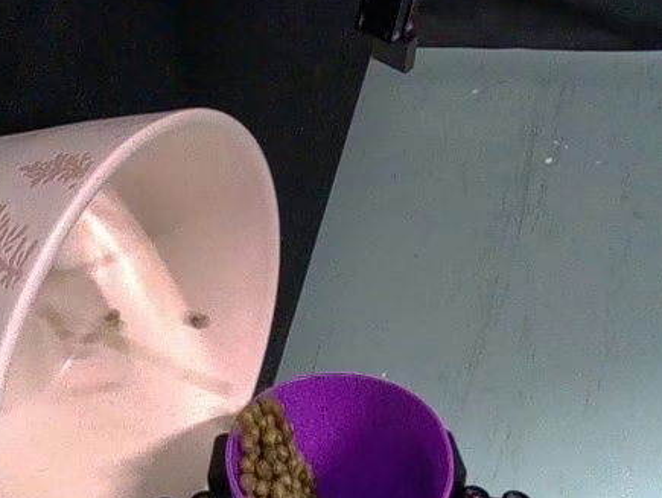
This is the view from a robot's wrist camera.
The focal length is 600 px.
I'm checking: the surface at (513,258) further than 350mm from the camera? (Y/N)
Y
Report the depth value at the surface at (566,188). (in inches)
30.9in
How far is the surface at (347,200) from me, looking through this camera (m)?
0.842m
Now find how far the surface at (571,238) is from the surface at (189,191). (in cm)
66.3cm
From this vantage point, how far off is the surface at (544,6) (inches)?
29.6in
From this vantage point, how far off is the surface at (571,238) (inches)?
30.2in
